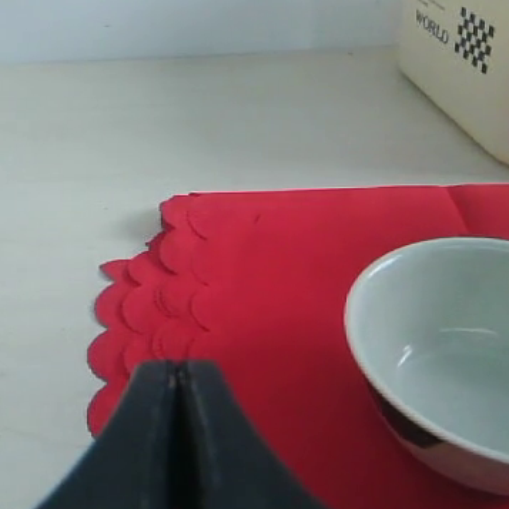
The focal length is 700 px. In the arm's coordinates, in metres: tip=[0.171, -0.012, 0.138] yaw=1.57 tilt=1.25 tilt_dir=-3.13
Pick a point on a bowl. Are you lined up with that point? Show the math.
Bowl: at (492, 358)
Spot straight below the gripper: below the image
Gap right in the image: about 0.144 m
Gap up in the image: about 0.149 m
Image right, in the arm's axes = (cos(yaw), sin(yaw)) = (cos(1.57), sin(1.57)) = (0.001, 1.000)
Image up, in the arm's axes = (-sin(yaw), cos(yaw)) = (-1.000, 0.001)
Move = gap right * image right + gap up * image up = 0.144 * (0.001, 1.000) + 0.149 * (-1.000, 0.001) = (-0.149, 0.144) m
Target = tip + move = (0.171, -0.012) + (-0.149, 0.144) = (0.022, 0.132) m
Length of the move = sqrt((-0.149)^2 + 0.144^2) = 0.207 m
Lined up (within 0.02 m)? 0.207 >= 0.02, so no
